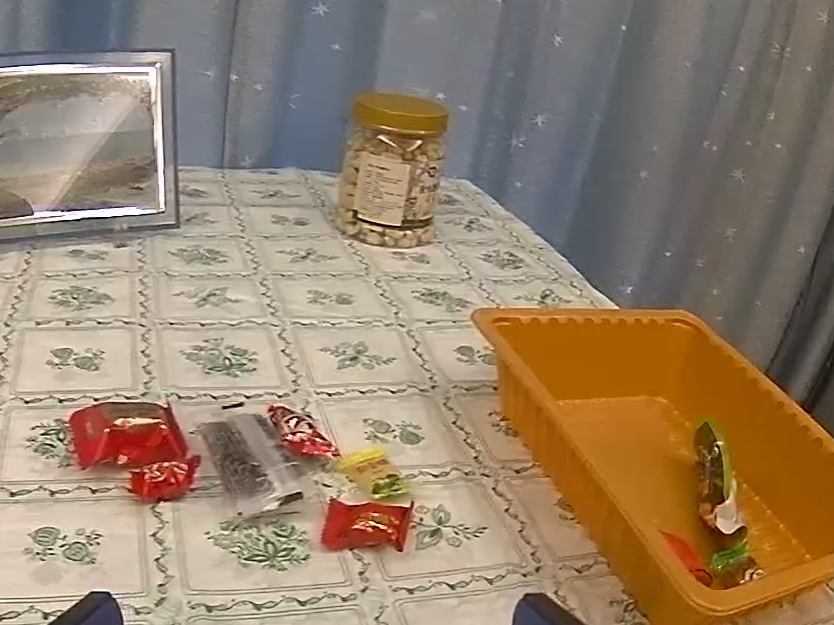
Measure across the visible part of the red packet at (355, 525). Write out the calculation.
Actual size ≈ 4.6 cm
Opposite edges: (322, 524), (409, 529)
Apparent size = √((409 - 322)² + (529 - 524)²) = 87 px
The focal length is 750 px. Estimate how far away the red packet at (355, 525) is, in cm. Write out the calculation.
Distance from the camera = focal length × actual size / apparent size = 750 × 4.6 / 87 = 39.7 cm
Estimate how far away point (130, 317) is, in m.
0.552
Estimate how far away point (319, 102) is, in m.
0.933
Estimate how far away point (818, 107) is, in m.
1.053
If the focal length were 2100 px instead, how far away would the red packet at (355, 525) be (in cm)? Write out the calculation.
Distance from the camera = focal length × actual size / apparent size = 2100 × 4.6 / 87 = 111.0 cm
